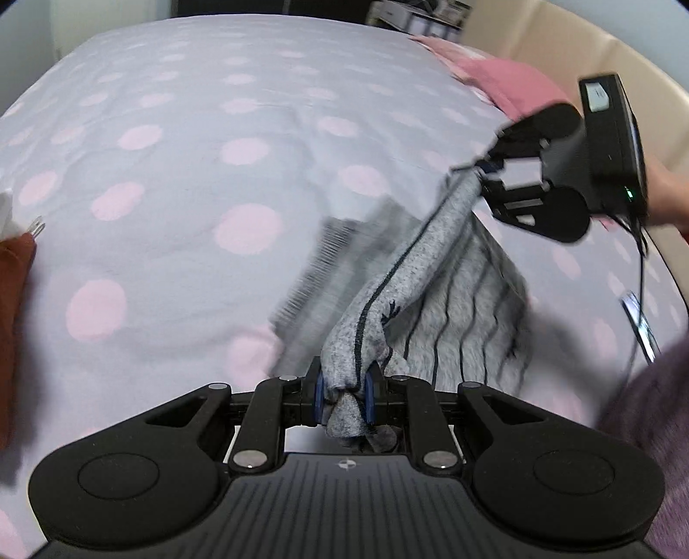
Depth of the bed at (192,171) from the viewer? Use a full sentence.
In this image, the depth of the bed at (192,171) is roughly 36.5 cm.

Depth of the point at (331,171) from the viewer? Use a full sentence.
In this image, the depth of the point at (331,171) is roughly 42.1 cm.

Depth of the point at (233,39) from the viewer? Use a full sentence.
In this image, the depth of the point at (233,39) is roughly 72.1 cm.

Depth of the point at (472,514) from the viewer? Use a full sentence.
In this image, the depth of the point at (472,514) is roughly 4.3 cm.

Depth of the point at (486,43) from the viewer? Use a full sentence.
In this image, the depth of the point at (486,43) is roughly 116.6 cm.

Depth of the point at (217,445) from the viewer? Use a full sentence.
In this image, the depth of the point at (217,445) is roughly 7.4 cm.

